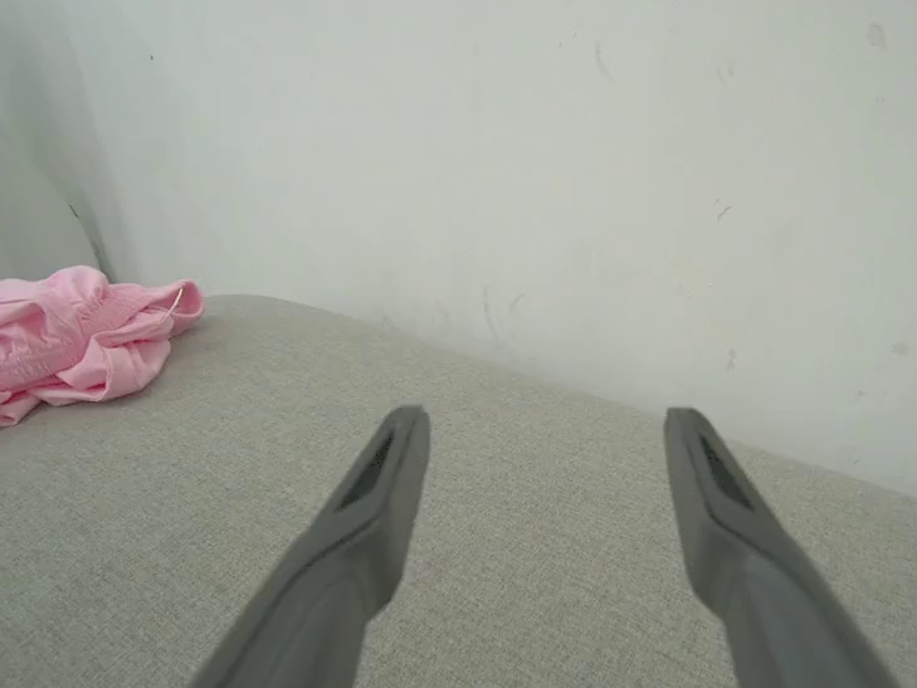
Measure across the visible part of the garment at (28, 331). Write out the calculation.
Real span ≈ 8.4 cm
Edge pixels: (15, 280), (48, 402)
Span in pixels = sqrt((48 - 15)^2 + (402 - 280)^2) = 126 px
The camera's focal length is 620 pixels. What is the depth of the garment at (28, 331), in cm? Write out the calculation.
Depth = focal length * real span / span in pixels = 620 * 8.4 / 126 = 41.3 cm
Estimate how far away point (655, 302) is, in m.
0.565
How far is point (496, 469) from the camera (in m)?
0.362
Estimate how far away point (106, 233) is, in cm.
104.3
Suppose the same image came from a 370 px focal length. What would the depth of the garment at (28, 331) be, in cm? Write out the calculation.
Depth = focal length * real span / span in pixels = 370 * 8.4 / 126 = 24.7 cm
